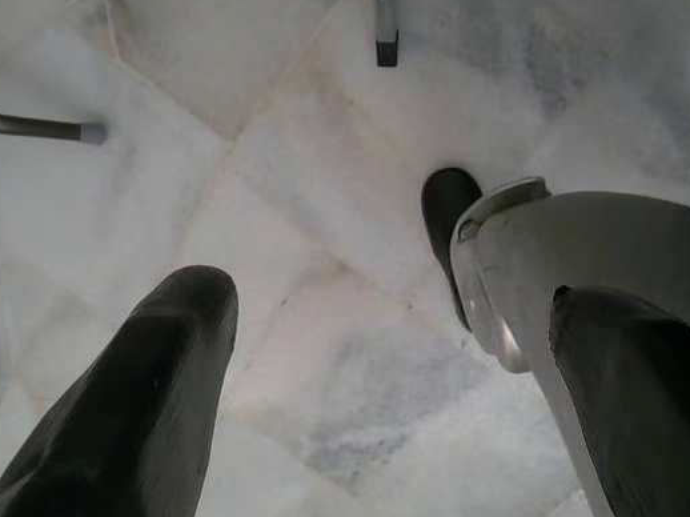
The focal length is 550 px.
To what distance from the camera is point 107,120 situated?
2.107 ft

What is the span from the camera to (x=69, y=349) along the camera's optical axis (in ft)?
2.351

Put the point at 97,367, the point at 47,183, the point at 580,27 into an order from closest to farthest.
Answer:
the point at 97,367, the point at 580,27, the point at 47,183

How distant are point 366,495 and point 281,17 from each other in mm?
588

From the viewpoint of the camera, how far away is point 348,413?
2.255ft

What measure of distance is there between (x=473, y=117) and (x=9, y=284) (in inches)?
24.28

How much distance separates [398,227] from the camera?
0.632 m

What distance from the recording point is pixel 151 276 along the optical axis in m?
0.680

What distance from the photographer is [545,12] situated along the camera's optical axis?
568 millimetres

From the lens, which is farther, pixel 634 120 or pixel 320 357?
pixel 320 357

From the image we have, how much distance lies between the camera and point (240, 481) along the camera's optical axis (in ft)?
2.383

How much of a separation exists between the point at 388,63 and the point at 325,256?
23.0 cm

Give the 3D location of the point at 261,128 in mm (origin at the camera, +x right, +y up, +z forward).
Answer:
(-95, 150, 625)

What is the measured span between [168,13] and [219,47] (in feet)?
0.224

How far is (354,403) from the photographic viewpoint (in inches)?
26.89

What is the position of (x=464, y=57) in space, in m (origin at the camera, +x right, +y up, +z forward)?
(0.130, 0.218, 0.585)

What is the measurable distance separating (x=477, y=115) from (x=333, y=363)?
1.105 ft

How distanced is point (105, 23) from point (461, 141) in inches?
16.81

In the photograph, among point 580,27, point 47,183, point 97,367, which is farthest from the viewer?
point 47,183

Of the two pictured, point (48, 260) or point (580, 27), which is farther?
point (48, 260)

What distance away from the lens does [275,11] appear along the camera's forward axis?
594 millimetres

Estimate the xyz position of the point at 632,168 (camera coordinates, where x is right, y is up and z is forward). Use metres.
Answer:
(0.315, 0.099, 0.593)
